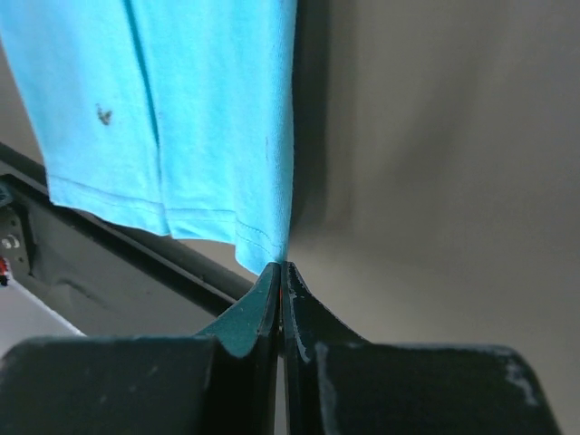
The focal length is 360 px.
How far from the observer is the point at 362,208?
0.500 feet

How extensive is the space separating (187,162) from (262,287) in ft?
0.312

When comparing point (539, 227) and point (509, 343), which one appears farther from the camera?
point (509, 343)

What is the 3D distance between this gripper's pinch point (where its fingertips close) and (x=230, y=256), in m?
0.061

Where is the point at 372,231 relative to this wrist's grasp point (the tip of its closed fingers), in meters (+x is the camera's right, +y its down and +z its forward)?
(0.040, -0.015, 0.005)

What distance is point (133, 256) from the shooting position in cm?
26.2

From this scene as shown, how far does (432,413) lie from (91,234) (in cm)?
29.6

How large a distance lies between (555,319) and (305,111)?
0.125 m

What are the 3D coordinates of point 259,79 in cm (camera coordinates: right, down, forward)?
(-1.2, -5.5, 13.8)

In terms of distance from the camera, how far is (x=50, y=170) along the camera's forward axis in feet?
0.798

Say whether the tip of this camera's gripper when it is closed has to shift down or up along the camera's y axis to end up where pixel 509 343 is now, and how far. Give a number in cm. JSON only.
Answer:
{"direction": "down", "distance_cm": 2.9}

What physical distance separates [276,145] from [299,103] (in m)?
0.023

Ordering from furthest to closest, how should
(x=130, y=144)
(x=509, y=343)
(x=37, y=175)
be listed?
(x=37, y=175) > (x=130, y=144) > (x=509, y=343)

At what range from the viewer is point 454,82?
0.390 feet

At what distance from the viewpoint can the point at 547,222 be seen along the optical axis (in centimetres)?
12.0

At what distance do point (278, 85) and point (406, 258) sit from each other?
0.088 m

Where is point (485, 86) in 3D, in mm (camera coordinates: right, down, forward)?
(64, -44, 115)

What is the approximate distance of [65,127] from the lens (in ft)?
0.725

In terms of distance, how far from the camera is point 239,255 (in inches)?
6.77

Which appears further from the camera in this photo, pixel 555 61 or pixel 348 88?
pixel 348 88

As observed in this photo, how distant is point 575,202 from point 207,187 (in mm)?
149

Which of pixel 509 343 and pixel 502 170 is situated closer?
pixel 502 170

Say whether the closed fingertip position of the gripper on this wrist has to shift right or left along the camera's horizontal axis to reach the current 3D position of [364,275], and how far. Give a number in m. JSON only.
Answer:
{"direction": "right", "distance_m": 0.038}

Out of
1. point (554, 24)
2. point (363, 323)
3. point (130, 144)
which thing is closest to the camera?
point (554, 24)

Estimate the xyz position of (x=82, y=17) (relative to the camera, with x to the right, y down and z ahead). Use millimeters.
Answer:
(-107, -105, 181)

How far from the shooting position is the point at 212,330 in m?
0.079

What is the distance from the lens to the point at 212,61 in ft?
0.494
